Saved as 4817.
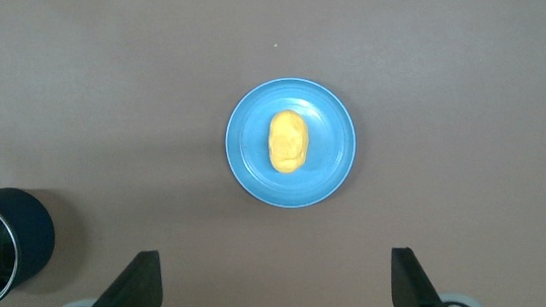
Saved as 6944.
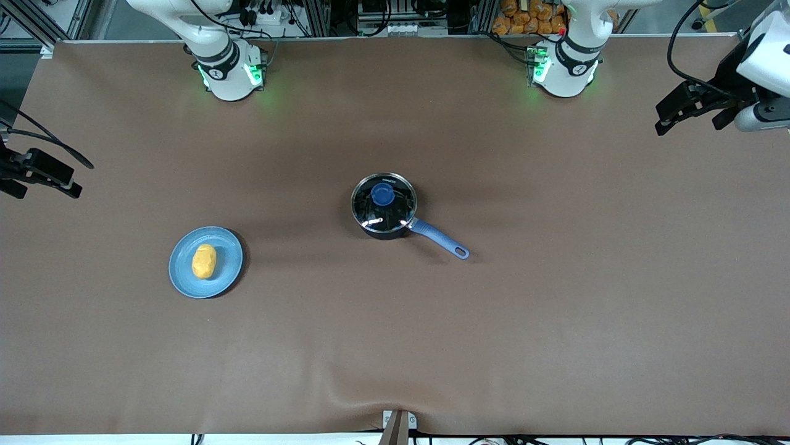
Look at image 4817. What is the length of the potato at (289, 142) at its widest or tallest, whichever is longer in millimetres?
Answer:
93 mm
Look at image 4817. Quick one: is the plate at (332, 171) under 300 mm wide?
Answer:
yes
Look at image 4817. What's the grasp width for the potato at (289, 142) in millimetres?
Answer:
57 mm
